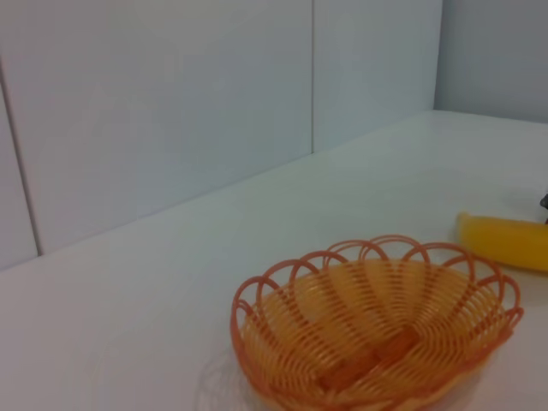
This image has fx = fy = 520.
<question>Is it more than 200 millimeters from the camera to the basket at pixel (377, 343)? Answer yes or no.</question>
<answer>Yes.</answer>
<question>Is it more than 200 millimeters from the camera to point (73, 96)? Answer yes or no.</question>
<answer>Yes.</answer>
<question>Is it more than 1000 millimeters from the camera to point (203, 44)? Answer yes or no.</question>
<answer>No.</answer>
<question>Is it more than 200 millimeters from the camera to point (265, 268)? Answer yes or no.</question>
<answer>Yes.</answer>
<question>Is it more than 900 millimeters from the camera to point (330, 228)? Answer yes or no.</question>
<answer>No.</answer>
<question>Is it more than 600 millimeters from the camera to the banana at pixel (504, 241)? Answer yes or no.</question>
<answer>No.</answer>
